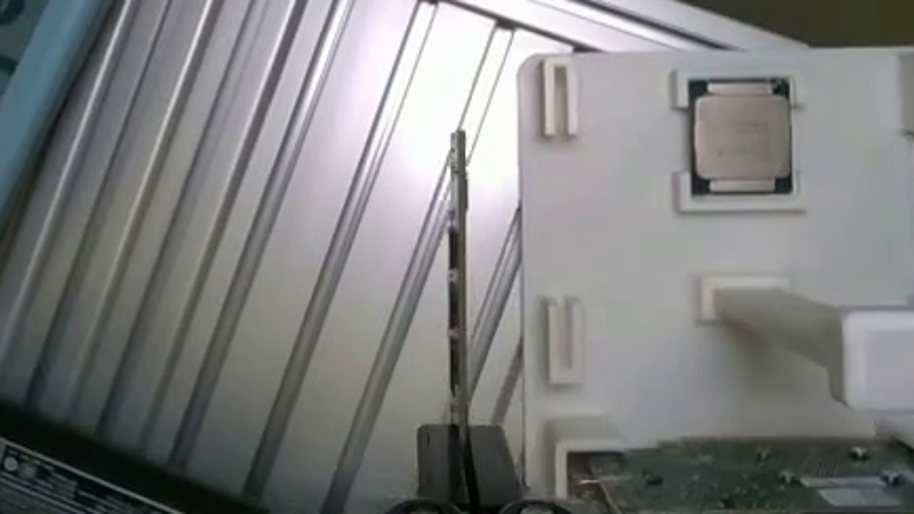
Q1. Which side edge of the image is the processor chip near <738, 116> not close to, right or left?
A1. left

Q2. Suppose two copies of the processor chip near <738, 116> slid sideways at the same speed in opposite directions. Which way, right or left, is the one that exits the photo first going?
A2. right

